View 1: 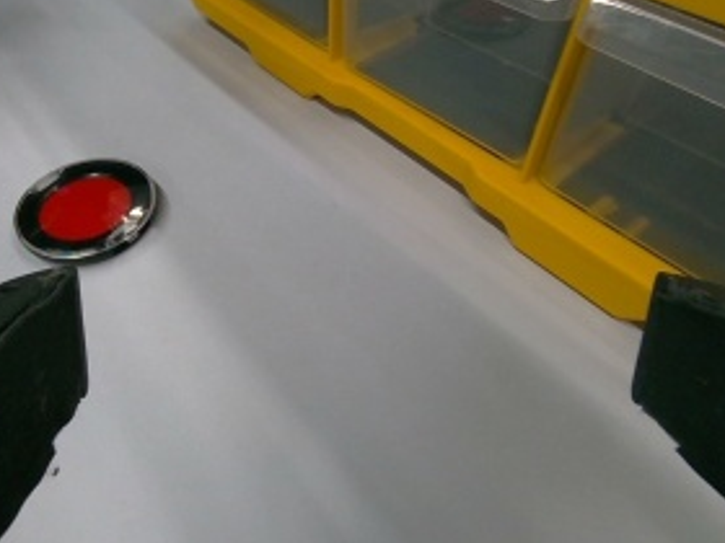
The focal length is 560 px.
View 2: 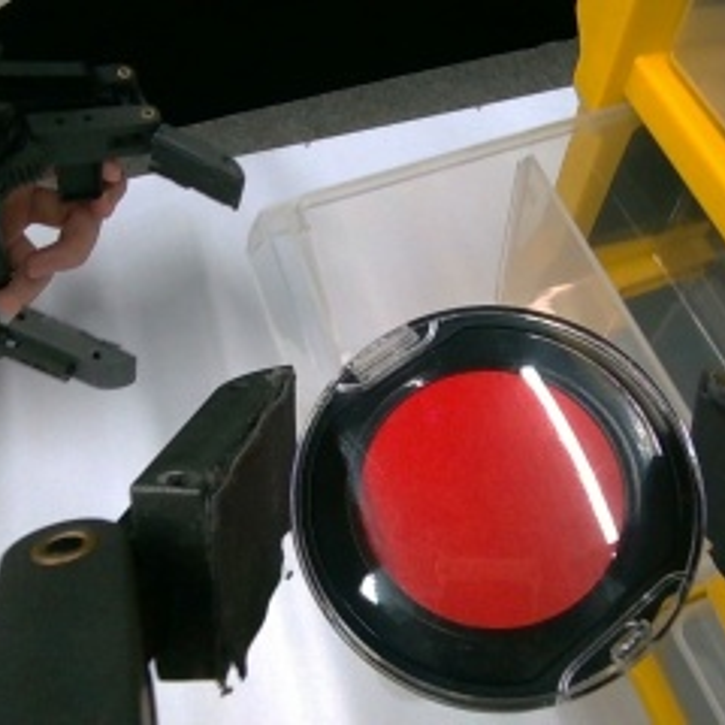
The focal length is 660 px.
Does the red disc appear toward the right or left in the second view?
right

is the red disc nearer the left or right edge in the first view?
left

